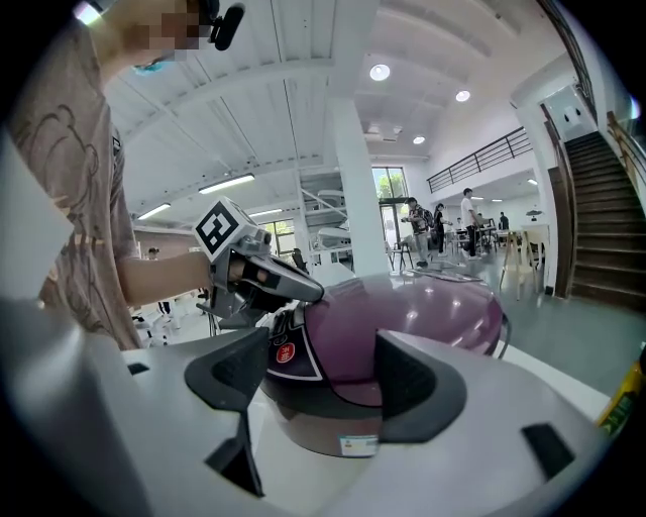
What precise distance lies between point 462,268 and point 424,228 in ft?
4.113

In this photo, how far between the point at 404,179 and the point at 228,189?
7.453 meters

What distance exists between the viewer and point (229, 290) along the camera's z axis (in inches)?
7.03

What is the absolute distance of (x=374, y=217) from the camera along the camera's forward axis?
1316 millimetres

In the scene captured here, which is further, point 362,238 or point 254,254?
point 362,238

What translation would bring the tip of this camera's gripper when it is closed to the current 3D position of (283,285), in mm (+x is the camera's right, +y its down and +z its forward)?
(-42, -16, 78)

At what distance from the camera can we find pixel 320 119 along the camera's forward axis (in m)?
1.807

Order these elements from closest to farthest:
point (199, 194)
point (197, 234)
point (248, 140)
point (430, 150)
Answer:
point (197, 234), point (248, 140), point (199, 194), point (430, 150)

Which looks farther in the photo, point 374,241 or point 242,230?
point 374,241

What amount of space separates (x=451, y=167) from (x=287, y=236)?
7894mm

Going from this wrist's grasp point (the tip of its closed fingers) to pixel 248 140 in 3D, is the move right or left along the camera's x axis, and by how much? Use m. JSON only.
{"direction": "left", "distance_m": 1.166}

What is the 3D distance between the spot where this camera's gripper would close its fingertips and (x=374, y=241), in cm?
133.7

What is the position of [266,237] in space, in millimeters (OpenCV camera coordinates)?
(-87, -28, 229)

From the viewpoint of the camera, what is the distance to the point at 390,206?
22.009ft

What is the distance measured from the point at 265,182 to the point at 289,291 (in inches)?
161.38

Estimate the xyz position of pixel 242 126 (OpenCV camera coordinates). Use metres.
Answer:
(-1.126, -1.824, 1.623)

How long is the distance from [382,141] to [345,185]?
6.402 meters

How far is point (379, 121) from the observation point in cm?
455.0

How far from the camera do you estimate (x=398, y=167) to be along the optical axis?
6.574 metres

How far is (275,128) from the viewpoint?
72.40 inches

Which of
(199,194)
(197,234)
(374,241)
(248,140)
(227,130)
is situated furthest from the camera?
(199,194)

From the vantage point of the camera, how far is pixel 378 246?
1339mm

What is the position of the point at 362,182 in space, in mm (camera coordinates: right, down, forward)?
(371, -678, 1302)

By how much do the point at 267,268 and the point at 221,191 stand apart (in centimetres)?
443.4

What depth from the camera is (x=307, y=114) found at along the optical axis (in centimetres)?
167.1

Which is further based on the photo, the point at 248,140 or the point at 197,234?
the point at 248,140
